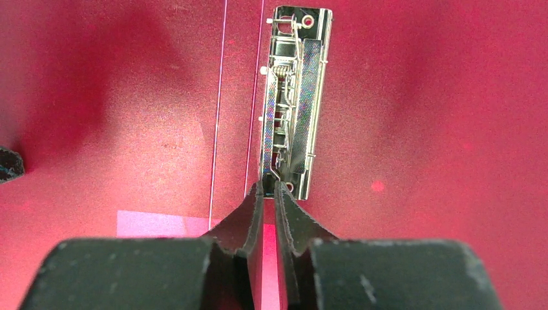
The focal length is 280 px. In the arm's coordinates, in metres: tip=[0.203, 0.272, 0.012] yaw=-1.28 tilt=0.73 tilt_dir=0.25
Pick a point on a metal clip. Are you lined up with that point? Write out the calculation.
Metal clip: at (293, 72)
Going straight down, the gripper lands at: (270, 185)
Offset right in the picture ≈ 0.012 m
Offset up in the picture ≈ 0.059 m
Picture right, in the arm's axes = (cos(yaw), sin(yaw)) = (cos(-1.28), sin(-1.28)) = (0.287, -0.958)
Picture up, in the arm's axes = (-sin(yaw), cos(yaw)) = (0.958, 0.287)
Move = offset right × picture right + offset up × picture up = 0.012 × (0.287, -0.958) + 0.059 × (0.958, 0.287) = (0.060, 0.005) m
Goal = tip + move = (0.203, 0.272) + (0.060, 0.005) = (0.263, 0.277) m
Length of the move = √(0.060² + 0.005²) = 0.060 m
Lined up (within 0.02 m)? 0.060 ≥ 0.02, so no
